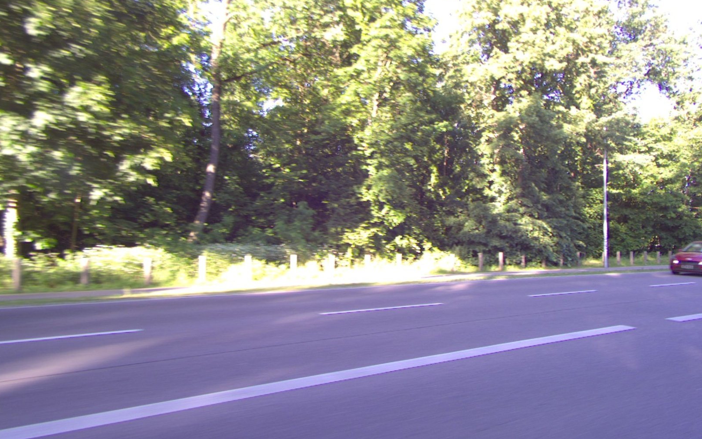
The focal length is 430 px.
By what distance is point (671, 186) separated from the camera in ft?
118

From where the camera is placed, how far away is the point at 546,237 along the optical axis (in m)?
23.3

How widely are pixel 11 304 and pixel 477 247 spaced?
19.3 meters

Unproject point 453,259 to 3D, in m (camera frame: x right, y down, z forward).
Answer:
(5.34, 2.00, 22.24)

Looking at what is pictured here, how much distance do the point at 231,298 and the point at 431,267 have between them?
12342 mm

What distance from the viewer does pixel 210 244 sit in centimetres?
1722

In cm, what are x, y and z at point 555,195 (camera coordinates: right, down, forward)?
(1206, -136, 2544)

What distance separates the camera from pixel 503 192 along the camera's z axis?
2390 cm

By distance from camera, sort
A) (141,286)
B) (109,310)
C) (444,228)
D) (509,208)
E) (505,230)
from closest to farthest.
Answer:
(109,310), (141,286), (505,230), (509,208), (444,228)

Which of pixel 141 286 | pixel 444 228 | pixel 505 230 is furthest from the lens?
pixel 444 228

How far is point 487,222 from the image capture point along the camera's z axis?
23007 millimetres

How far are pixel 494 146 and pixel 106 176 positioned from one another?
16484 millimetres

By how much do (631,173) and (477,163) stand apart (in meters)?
15.4

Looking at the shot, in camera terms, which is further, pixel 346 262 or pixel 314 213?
pixel 314 213

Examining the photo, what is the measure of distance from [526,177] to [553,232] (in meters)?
3.40

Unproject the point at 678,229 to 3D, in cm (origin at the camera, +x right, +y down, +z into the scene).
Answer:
(2697, 84, 3542)

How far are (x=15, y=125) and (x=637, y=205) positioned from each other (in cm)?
3906

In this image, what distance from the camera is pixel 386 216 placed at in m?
20.2

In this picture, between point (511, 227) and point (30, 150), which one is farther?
point (511, 227)

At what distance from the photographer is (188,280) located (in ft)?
44.5

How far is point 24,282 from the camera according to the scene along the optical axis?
1163cm

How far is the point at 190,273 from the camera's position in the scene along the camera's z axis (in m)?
14.5

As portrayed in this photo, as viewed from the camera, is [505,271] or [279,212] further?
[279,212]
